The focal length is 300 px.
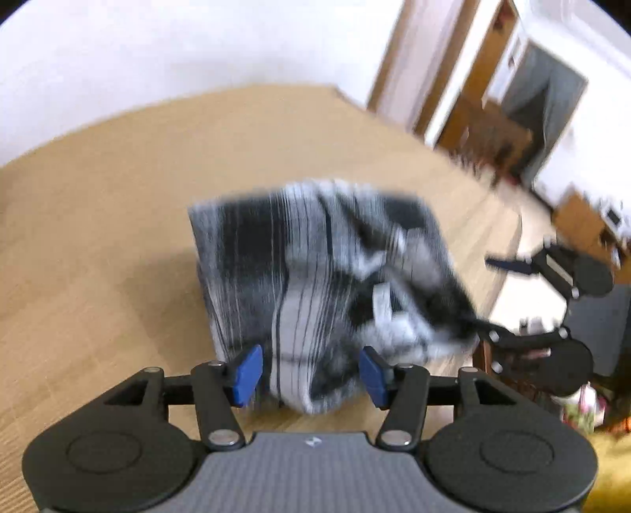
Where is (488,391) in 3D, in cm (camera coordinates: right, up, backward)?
(5.6, -3.8, -7.8)

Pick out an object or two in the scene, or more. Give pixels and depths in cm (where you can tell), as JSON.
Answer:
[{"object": "shirt", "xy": [323, 276]}, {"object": "table", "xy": [98, 236], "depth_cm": 31.1}]

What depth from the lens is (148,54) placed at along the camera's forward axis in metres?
0.447

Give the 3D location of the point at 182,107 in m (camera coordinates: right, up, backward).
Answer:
(-0.335, 0.430, -0.611)

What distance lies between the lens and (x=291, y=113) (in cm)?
67.9

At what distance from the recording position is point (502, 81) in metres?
2.463

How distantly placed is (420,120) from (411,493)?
212.7cm

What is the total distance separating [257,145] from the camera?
20.77 inches

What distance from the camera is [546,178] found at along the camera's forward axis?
2751mm

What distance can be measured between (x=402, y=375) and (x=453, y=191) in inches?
24.51

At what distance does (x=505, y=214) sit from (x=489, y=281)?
31.3 centimetres

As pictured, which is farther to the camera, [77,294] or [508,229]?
[508,229]

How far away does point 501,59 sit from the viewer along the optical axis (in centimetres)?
194.8

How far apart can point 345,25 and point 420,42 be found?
665 millimetres

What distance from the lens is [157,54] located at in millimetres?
464

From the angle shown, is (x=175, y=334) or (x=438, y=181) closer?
(x=175, y=334)

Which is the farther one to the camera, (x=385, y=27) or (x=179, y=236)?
(x=385, y=27)

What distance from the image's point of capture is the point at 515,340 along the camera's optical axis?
217mm
